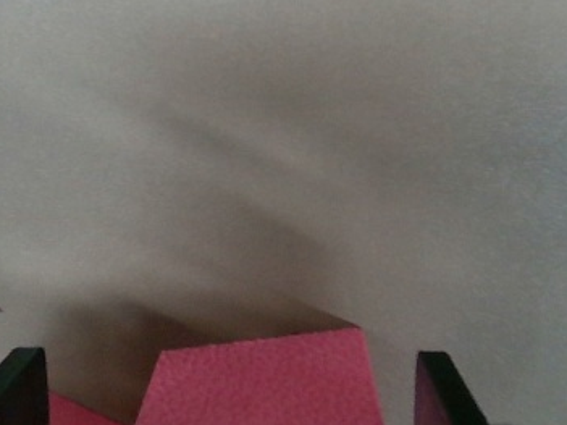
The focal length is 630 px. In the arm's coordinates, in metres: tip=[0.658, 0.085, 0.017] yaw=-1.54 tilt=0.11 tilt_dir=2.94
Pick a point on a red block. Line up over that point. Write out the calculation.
Red block: pixel (267, 416)
Going straight down, the gripper lands at: (230, 385)
Error right in the picture ≈ 0.010 m
Error up in the picture ≈ 0.002 m
Picture right, in the arm's axes = (cos(yaw), sin(yaw)) = (cos(-1.54), sin(-1.54)) = (0.031, -1.000)
Picture up, in the arm's axes = (-sin(yaw), cos(yaw)) = (1.000, 0.031)
Move = error right * picture right + error up * picture up = 0.010 * (0.031, -1.000) + 0.002 * (1.000, 0.031) = (0.002, -0.010) m
New position = tip + move = (0.658, 0.085) + (0.002, -0.010) = (0.660, 0.075) m
Distance to move = sqrt(0.002^2 + (-0.010)^2) = 0.010 m
Lined up already (within 0.02 m)? 0.010 < 0.02, so yes
